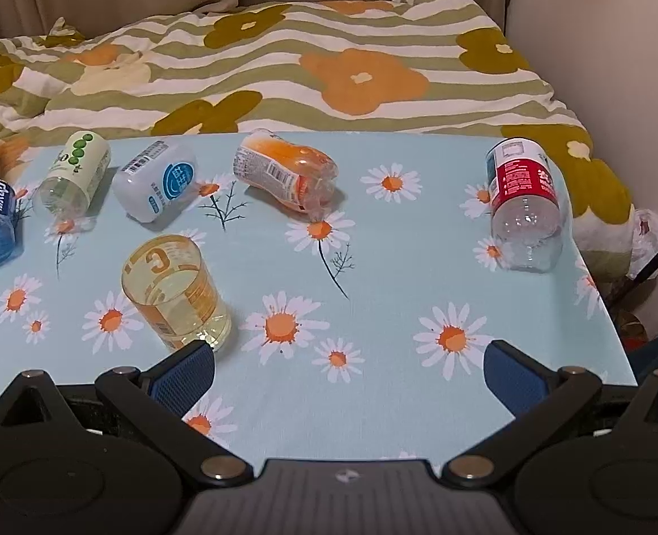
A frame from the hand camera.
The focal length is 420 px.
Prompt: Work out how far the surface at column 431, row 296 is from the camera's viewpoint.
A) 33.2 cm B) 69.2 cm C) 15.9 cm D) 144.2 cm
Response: A

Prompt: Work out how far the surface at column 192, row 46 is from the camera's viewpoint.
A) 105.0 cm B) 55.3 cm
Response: A

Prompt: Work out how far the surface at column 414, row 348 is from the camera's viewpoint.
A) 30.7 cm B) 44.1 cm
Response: A

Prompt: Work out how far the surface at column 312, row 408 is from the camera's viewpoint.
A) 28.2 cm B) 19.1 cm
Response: A

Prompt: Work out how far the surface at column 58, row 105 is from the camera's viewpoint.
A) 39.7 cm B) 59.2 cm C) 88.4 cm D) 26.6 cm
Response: C

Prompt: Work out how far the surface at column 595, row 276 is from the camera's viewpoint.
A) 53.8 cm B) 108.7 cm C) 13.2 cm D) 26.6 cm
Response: A

